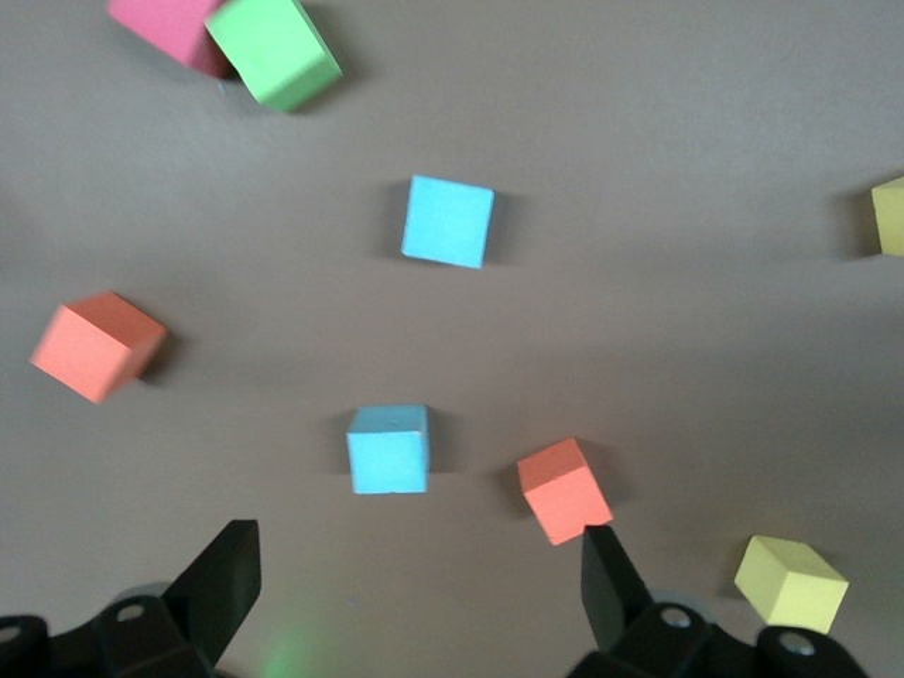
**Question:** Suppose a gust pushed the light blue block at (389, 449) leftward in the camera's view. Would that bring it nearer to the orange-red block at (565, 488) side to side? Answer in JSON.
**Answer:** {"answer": "no"}

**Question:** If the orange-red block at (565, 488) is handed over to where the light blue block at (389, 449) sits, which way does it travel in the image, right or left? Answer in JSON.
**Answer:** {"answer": "left"}

